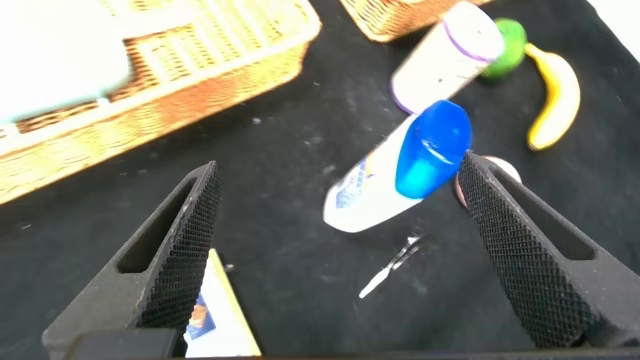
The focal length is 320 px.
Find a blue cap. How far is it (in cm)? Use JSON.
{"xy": [436, 144], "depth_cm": 17.6}
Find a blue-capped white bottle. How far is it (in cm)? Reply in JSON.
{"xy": [412, 163], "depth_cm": 18.5}
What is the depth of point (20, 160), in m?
0.22
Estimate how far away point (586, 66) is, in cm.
54.0
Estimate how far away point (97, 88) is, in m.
0.25
